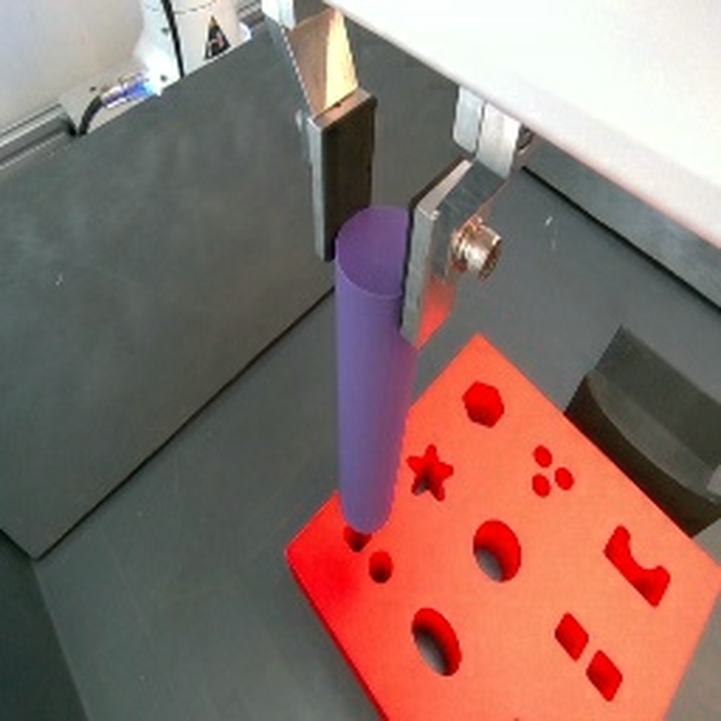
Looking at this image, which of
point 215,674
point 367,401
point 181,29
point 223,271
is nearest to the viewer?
point 367,401

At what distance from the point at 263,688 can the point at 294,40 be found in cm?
32.7

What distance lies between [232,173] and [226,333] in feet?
0.383

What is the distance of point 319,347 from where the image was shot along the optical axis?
0.462 meters

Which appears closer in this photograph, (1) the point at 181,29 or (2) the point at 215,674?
(2) the point at 215,674

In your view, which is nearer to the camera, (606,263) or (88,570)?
(88,570)

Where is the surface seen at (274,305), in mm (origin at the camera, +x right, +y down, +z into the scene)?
(-80, -45, 456)

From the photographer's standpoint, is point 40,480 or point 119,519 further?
point 119,519

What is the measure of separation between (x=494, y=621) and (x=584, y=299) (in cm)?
30.8

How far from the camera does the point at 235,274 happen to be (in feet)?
1.420

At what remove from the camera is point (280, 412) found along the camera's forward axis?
43.0cm

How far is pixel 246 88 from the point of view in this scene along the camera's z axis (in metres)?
0.427

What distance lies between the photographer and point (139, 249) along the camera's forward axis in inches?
15.32

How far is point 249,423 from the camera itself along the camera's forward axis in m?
0.425

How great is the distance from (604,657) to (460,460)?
0.136 metres

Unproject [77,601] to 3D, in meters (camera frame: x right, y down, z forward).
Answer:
(-0.223, 0.145, 0.355)

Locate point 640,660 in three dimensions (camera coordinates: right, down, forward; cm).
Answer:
(19.1, 14.8, 28.9)

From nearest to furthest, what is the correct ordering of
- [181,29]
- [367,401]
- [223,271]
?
[367,401], [223,271], [181,29]

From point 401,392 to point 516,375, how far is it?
237 mm

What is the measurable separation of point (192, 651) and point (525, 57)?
0.370m

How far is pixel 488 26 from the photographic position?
0.228 ft

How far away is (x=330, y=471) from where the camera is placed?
0.402m

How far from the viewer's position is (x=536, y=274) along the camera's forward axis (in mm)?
503
